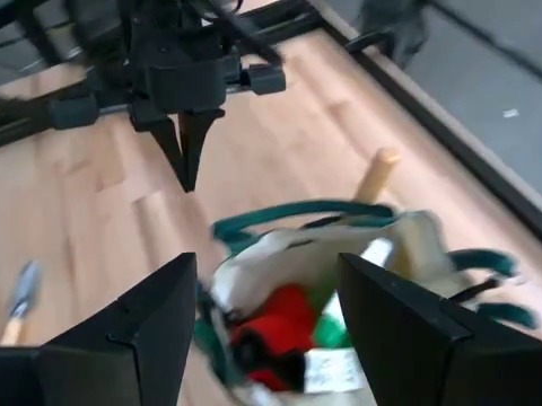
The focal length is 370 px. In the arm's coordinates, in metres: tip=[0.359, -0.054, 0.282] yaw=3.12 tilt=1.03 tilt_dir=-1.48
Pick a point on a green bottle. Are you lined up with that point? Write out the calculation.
Green bottle: at (330, 337)
Spot straight below the gripper: (300, 378)
Offset right in the picture ~ 0.021 m
Offset up in the picture ~ 0.016 m
Picture right, in the arm's axes = (cos(yaw), sin(yaw)) = (cos(3.12), sin(3.12)) = (-1.000, 0.022)
Picture up, in the arm's axes = (-sin(yaw), cos(yaw)) = (-0.022, -1.000)
Move = offset right * picture right + offset up * picture up = 0.021 * (-1.000, 0.022) + 0.016 * (-0.022, -1.000) = (-0.021, -0.016) m
New position = tip + move = (0.359, -0.054) + (-0.021, -0.016) = (0.338, -0.070) m
Distance to move = sqrt((-0.021)**2 + (-0.016)**2) = 0.026 m
Lined up (within 0.02 m)? 0.026 >= 0.02, so no
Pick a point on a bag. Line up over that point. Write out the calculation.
Bag: at (280, 257)
Spot straight below the gripper: (300, 378)
Offset right in the picture ~ -0.007 m
Offset up in the picture ~ 0.093 m
Picture right, in the arm's axes = (cos(yaw), sin(yaw)) = (cos(3.12), sin(3.12)) = (-1.000, 0.022)
Picture up, in the arm's axes = (-sin(yaw), cos(yaw)) = (-0.022, -1.000)
Move = offset right * picture right + offset up * picture up = -0.007 * (-1.000, 0.022) + 0.093 * (-0.022, -1.000) = (0.005, -0.093) m
New position = tip + move = (0.359, -0.054) + (0.005, -0.093) = (0.364, -0.147) m
Distance to move = sqrt(0.005**2 + (-0.093)**2) = 0.093 m
Lined up to begin with (within 0.02 m)? 0.093 >= 0.02, so no
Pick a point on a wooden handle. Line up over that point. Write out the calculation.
Wooden handle: at (385, 159)
Spot straight below the gripper: (300, 378)
Offset right in the picture ~ 0.078 m
Offset up in the picture ~ 0.139 m
Picture right, in the arm's axes = (cos(yaw), sin(yaw)) = (cos(3.12), sin(3.12)) = (-1.000, 0.022)
Picture up, in the arm's axes = (-sin(yaw), cos(yaw)) = (-0.022, -1.000)
Move = offset right * picture right + offset up * picture up = 0.078 * (-1.000, 0.022) + 0.139 * (-0.022, -1.000) = (-0.081, -0.137) m
New position = tip + move = (0.359, -0.054) + (-0.081, -0.137) = (0.278, -0.191) m
Distance to move = sqrt((-0.081)**2 + (-0.137)**2) = 0.159 m
Lined up to begin with (within 0.02 m)? 0.159 >= 0.02, so no
